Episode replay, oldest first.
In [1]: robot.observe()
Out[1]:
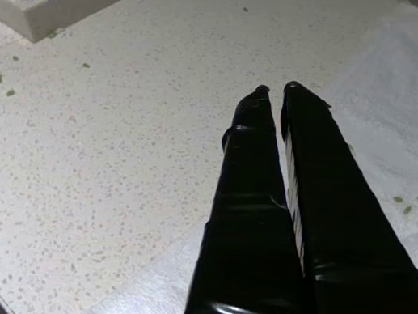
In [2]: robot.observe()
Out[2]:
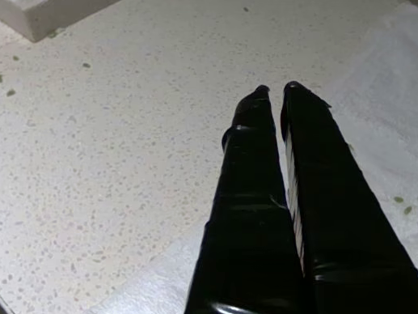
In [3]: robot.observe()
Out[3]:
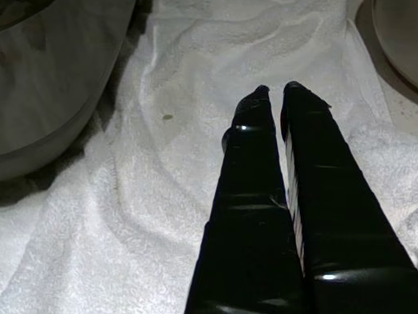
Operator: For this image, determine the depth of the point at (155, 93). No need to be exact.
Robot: 46 centimetres.
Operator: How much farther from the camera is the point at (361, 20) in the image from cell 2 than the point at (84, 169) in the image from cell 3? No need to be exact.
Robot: 16 centimetres.
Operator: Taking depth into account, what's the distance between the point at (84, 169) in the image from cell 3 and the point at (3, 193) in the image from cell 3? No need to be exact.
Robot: 6 centimetres.
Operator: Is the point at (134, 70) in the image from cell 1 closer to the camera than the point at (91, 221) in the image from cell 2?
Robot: No.
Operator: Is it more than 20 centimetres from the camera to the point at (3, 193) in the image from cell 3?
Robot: Yes.
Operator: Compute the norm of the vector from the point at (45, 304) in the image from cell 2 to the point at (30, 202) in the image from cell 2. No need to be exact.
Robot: 9 centimetres.
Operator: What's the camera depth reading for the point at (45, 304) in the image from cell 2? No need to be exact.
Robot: 36 centimetres.
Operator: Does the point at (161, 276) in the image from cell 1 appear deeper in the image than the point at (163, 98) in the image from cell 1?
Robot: No.
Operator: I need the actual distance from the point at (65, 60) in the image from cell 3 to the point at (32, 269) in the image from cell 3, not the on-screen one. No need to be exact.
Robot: 14 centimetres.
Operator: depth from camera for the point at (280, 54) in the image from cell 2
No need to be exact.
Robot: 53 centimetres.
